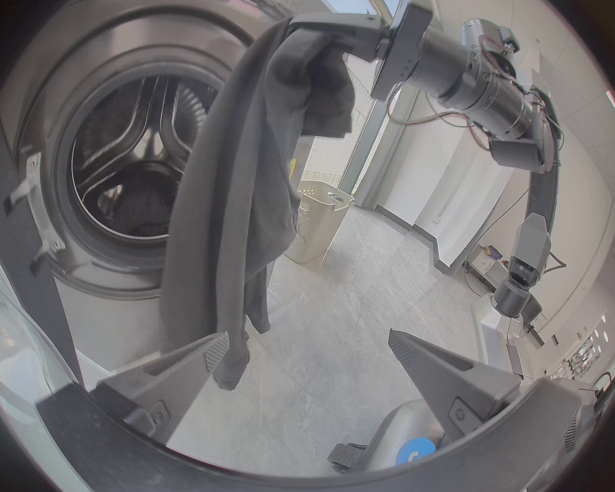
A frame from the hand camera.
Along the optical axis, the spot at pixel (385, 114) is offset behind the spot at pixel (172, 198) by 1.11 m.
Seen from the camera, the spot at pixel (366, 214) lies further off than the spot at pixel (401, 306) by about 1.18 m.
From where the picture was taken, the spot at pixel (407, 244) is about 1.73 m away.
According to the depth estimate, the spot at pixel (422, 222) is 2.24 m from the camera.
